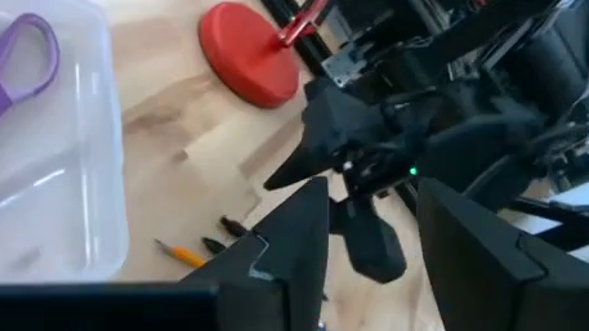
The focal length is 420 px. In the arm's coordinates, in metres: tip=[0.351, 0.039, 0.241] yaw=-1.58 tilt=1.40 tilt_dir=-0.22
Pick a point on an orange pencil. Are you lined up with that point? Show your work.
Orange pencil: at (175, 253)
Going straight down, the gripper lands: below the image
Offset right in the image ≈ 0.063 m
Offset up in the image ≈ 0.124 m
Image right, in the arm's axes = (cos(yaw), sin(yaw)) = (cos(-1.58), sin(-1.58)) = (-0.009, -1.000)
Image up, in the arm's axes = (-sin(yaw), cos(yaw)) = (1.000, -0.009)
Move = offset right * image right + offset up * image up = 0.063 * (-0.009, -1.000) + 0.124 * (1.000, -0.009) = (0.123, -0.064) m
New position = tip + move = (0.351, 0.039) + (0.123, -0.064) = (0.474, -0.025) m
Length of the move = sqrt(0.123^2 + (-0.064)^2) = 0.139 m
Lined up (within 0.02 m)? 0.139 >= 0.02, so no
